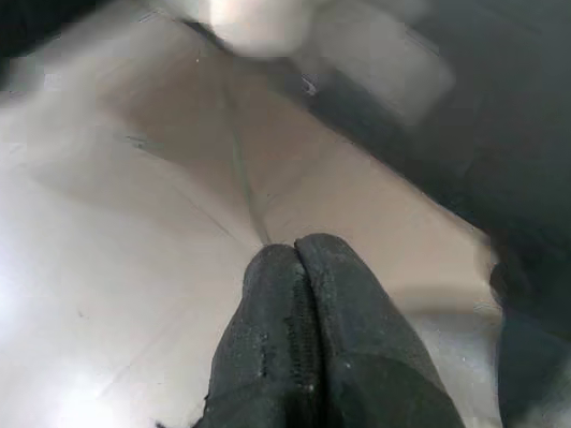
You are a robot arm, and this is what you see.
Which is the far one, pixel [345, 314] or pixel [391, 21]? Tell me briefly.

pixel [391, 21]

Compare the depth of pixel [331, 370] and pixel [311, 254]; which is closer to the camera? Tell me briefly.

Looks like pixel [331, 370].

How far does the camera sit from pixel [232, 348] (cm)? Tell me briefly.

Looks like 6.8cm.

